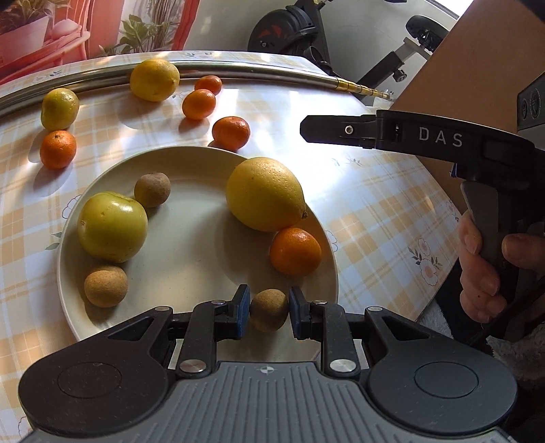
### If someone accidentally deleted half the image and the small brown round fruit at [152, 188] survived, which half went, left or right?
right

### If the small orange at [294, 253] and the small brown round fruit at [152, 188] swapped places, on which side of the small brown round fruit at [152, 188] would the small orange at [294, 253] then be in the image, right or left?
left

